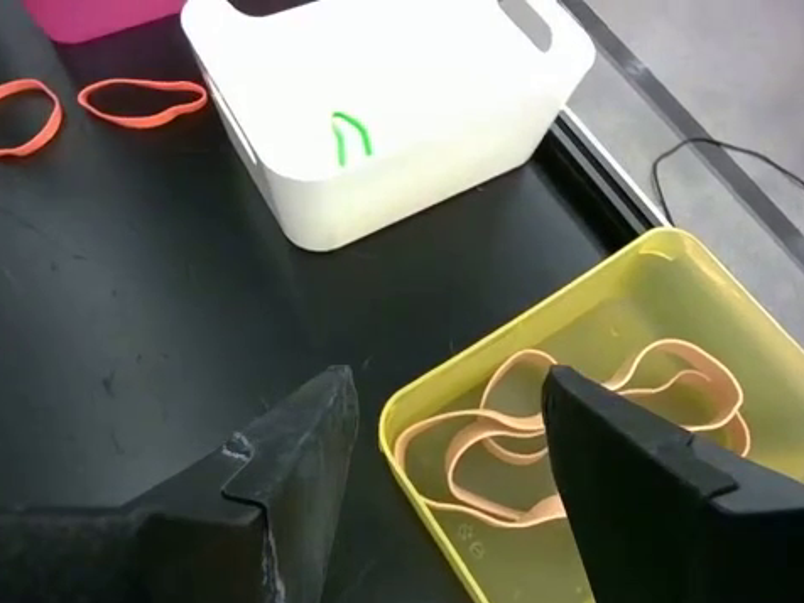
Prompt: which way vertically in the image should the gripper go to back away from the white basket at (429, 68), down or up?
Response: down

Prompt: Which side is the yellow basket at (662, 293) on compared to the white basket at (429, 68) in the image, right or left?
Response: right

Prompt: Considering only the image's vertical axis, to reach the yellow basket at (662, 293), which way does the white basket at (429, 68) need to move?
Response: down

